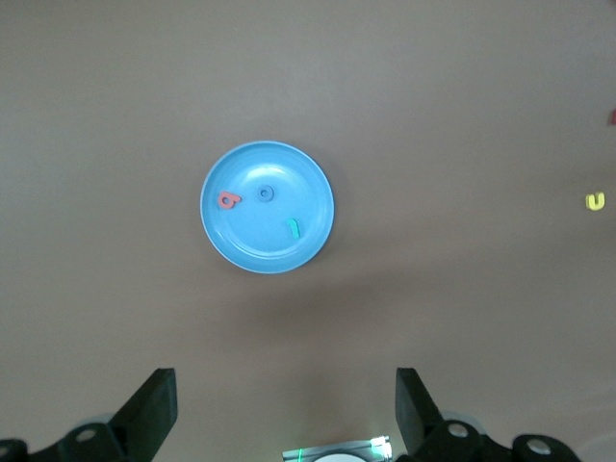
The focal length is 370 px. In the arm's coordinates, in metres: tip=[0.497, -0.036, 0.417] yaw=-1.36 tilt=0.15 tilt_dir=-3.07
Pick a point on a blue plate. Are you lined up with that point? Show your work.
Blue plate: at (242, 254)
Going straight down, the gripper lands at: (309, 210)
Gap right in the image ≈ -0.106 m
Gap up in the image ≈ -0.064 m
Image right, in the arm's axes = (cos(yaw), sin(yaw)) = (cos(-1.36), sin(-1.36)) = (0.209, -0.978)
Image up, in the arm's axes = (-sin(yaw), cos(yaw)) = (0.978, 0.209)
Move = gap right × image right + gap up × image up = -0.106 × (0.209, -0.978) + (-0.064) × (0.978, 0.209) = (-0.085, 0.090) m
New position = tip + move = (0.497, -0.036) + (-0.085, 0.090) = (0.412, 0.054) m
Distance to move = √((-0.085)² + 0.090²) = 0.124 m
Lined up (within 0.02 m)? 0.124 ≥ 0.02, so no
